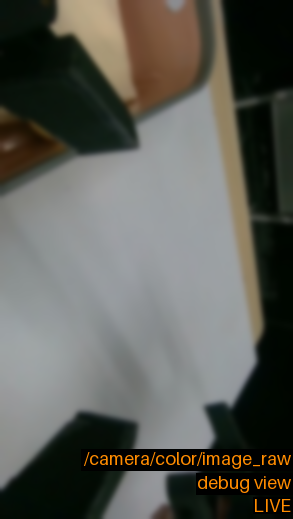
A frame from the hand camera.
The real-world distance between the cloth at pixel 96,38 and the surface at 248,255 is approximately 19.2 inches.
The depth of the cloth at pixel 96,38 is 7.9 inches.
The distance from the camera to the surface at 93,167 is 10.2 inches.
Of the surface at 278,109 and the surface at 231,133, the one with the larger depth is the surface at 278,109.
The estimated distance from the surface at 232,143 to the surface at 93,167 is 11.9 inches.
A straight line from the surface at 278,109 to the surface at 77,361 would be 65.9 inches long.
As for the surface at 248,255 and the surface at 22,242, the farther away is the surface at 248,255.
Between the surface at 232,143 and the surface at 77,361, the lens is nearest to the surface at 77,361.
